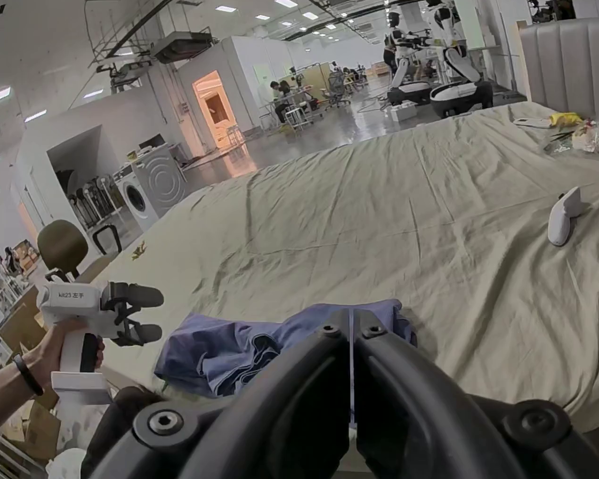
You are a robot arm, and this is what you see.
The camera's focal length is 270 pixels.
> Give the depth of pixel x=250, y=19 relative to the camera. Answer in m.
6.154 metres
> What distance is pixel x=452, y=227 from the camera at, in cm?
44.1 centimetres
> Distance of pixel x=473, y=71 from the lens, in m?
2.061 metres
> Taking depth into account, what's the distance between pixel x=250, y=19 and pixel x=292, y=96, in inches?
128.7 inches
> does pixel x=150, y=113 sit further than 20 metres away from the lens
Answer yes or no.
no
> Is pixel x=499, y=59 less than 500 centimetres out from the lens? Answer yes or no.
yes
